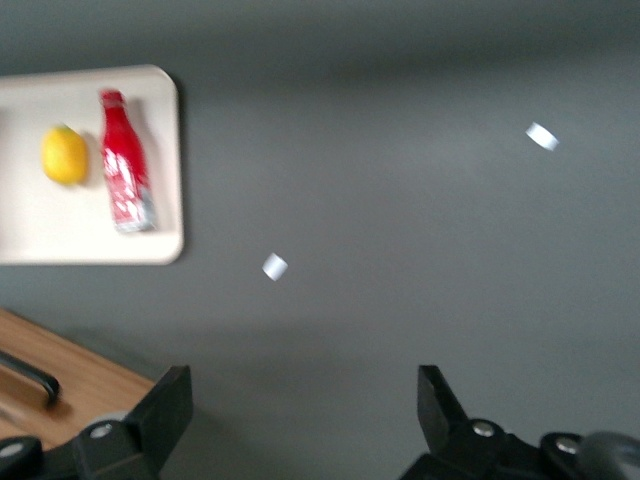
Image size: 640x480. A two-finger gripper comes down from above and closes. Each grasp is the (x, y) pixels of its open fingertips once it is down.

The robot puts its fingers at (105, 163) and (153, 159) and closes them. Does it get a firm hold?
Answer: Yes

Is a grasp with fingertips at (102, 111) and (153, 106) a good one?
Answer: No

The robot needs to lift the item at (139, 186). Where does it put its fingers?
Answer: [[102, 162], [154, 154]]

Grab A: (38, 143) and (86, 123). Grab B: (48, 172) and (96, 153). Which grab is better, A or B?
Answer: B

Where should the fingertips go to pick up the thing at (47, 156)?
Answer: [[73, 188], [79, 125]]

